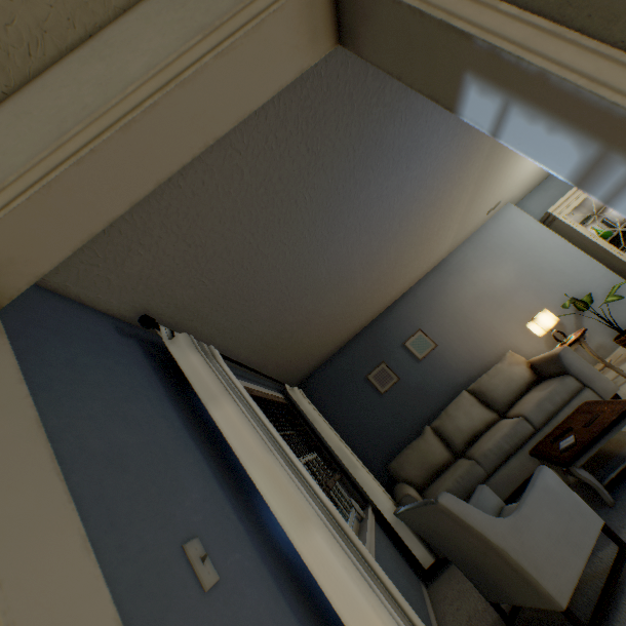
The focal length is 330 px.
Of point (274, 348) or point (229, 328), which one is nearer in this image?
point (229, 328)

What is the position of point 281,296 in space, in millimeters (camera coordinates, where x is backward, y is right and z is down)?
(-2564, -246, -133)

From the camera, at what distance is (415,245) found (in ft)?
12.5

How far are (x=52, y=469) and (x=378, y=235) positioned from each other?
8.96 ft

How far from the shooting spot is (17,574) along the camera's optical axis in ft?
1.50

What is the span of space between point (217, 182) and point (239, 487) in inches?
52.5

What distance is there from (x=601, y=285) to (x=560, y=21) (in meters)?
5.43

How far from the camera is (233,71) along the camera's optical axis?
746 mm

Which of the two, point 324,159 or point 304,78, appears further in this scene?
point 324,159

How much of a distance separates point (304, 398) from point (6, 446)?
136 inches

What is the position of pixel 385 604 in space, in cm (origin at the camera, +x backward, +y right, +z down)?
(-122, 27, 108)

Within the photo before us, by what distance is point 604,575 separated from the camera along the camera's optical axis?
181 cm

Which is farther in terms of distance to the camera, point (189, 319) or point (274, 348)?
point (274, 348)

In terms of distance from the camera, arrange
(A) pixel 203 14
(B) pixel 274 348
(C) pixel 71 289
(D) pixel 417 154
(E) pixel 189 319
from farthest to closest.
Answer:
(B) pixel 274 348 → (D) pixel 417 154 → (E) pixel 189 319 → (C) pixel 71 289 → (A) pixel 203 14

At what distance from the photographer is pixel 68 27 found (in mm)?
811

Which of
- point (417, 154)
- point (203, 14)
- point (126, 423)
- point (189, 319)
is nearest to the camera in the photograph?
point (203, 14)

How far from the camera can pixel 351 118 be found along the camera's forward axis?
1.68 meters

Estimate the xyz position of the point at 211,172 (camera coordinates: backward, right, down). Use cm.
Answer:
(-137, -42, -59)

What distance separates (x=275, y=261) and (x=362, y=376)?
3089mm

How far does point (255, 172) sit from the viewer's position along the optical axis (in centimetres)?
152

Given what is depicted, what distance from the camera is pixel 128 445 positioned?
1017 mm

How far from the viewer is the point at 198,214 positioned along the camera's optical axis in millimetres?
1483

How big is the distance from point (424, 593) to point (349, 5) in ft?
12.8
